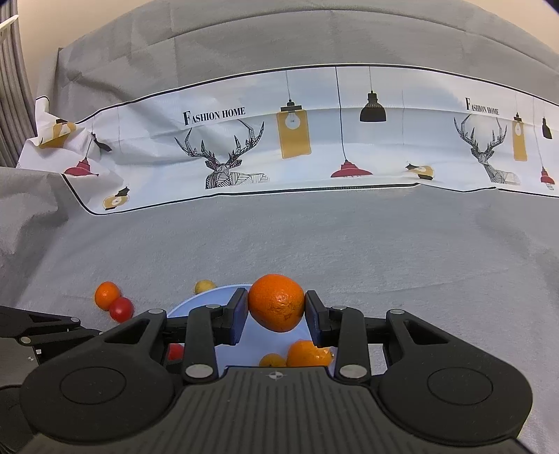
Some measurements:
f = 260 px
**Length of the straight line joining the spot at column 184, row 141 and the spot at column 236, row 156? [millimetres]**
120 mm.

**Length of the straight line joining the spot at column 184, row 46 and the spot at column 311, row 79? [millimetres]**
275 mm.

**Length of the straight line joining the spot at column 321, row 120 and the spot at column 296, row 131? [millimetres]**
57 mm.

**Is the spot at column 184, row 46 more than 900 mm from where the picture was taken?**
No.

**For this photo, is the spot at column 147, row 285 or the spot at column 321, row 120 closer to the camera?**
The spot at column 147, row 285.

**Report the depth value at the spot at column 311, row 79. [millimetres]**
447 mm.

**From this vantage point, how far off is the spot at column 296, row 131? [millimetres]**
507 mm.

